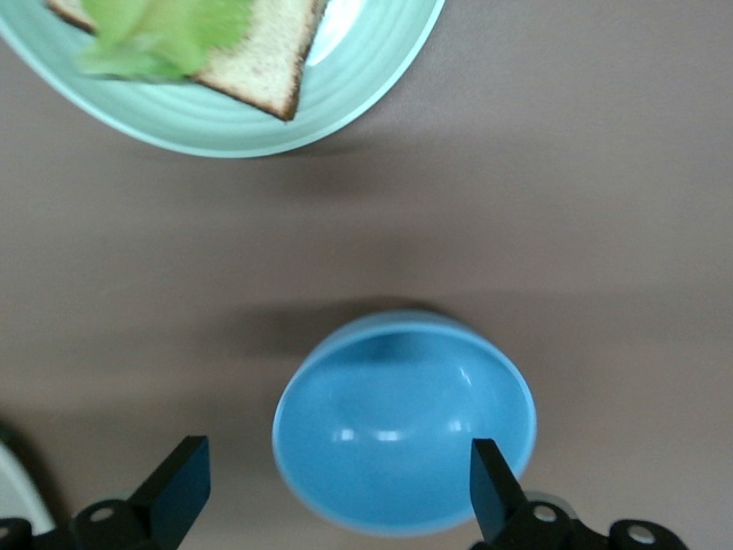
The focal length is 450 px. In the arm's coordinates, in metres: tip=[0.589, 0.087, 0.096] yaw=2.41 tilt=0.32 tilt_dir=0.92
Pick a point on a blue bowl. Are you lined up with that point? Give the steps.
Blue bowl: at (403, 422)
Spot straight below the gripper: (346, 318)
Gap right in the picture ≈ 0.032 m
Gap up in the picture ≈ -0.068 m
Picture right, in the arm's axes = (cos(yaw), sin(yaw)) = (cos(2.41), sin(2.41)) = (-0.744, 0.668)
Picture up, in the arm's axes = (-sin(yaw), cos(yaw)) = (-0.668, -0.744)
Move = gap right * picture right + gap up * picture up = 0.032 * (-0.744, 0.668) + (-0.068) * (-0.668, -0.744) = (0.022, 0.072) m
Goal = tip + move = (0.589, 0.087) + (0.022, 0.072) = (0.611, 0.159) m
Distance to move = sqrt(0.022^2 + 0.072^2) = 0.075 m
Lined up (within 0.02 m)? 0.075 >= 0.02, so no
